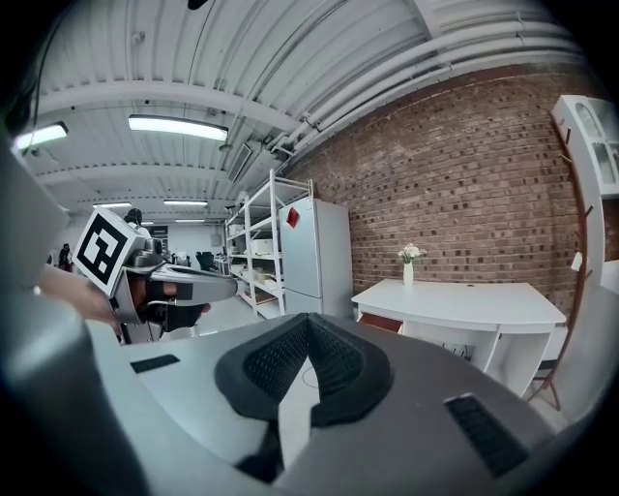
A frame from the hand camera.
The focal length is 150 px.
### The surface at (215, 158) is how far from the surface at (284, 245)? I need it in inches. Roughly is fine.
100 inches.

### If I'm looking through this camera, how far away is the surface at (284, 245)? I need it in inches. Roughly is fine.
58 inches.

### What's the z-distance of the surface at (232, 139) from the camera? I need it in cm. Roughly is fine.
198 centimetres.

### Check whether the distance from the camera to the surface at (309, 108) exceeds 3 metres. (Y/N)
N.

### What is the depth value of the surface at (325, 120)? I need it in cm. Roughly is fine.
140 centimetres.

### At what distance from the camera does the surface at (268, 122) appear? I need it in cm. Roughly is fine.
157 centimetres.

